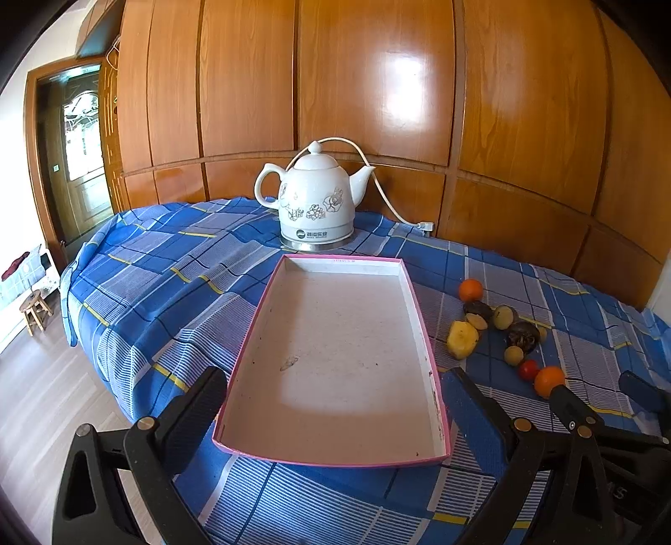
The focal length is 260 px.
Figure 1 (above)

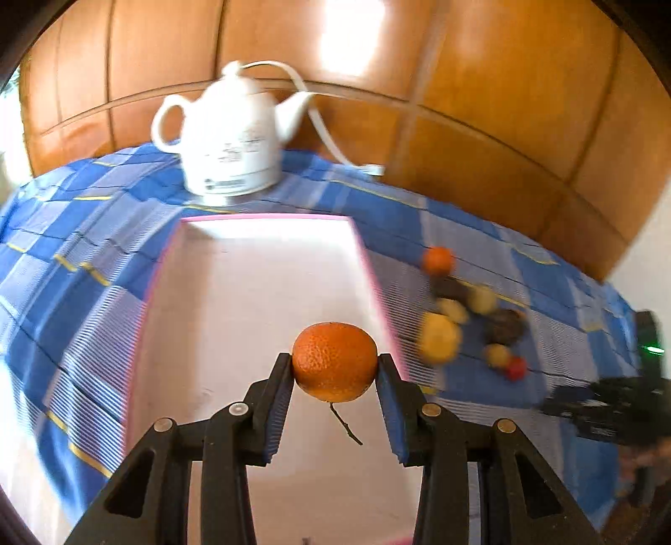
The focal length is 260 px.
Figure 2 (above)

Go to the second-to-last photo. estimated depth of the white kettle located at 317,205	43.1 centimeters.
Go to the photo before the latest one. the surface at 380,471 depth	17.4 centimeters.
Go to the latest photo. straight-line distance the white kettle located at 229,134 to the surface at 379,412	33.1 centimeters.
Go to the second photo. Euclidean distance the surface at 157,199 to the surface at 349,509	43.1 centimeters.
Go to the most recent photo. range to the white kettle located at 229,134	25.1 centimeters.
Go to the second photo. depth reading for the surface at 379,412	17.4 centimeters.
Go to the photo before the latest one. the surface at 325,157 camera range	43.2 centimeters.
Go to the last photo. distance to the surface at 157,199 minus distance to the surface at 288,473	16.6 centimeters.
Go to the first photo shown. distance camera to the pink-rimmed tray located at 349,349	28.2 centimeters.
